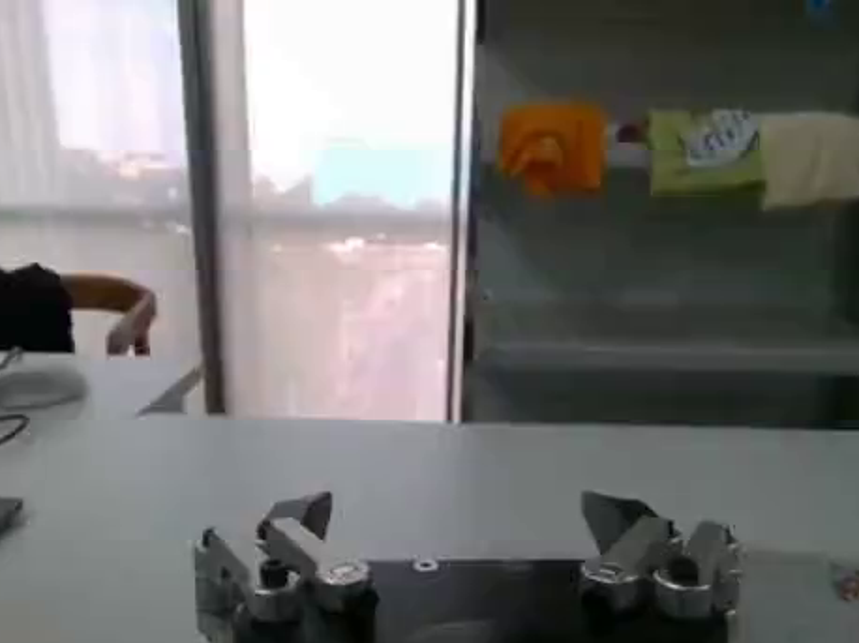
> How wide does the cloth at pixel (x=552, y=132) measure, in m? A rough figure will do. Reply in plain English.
To fit around the cloth at pixel (x=552, y=132), the fingers should spread 0.18 m.
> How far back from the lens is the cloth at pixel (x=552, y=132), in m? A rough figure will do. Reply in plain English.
Measured from the camera, the cloth at pixel (x=552, y=132) is 1.05 m away.
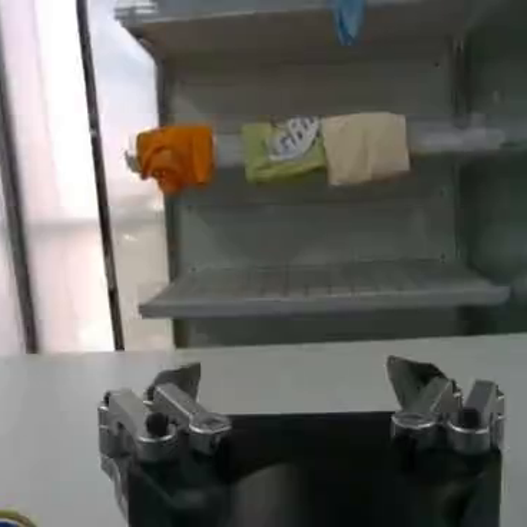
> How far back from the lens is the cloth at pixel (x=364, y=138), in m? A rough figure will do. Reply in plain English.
Measured from the camera, the cloth at pixel (x=364, y=138) is 1.10 m away.
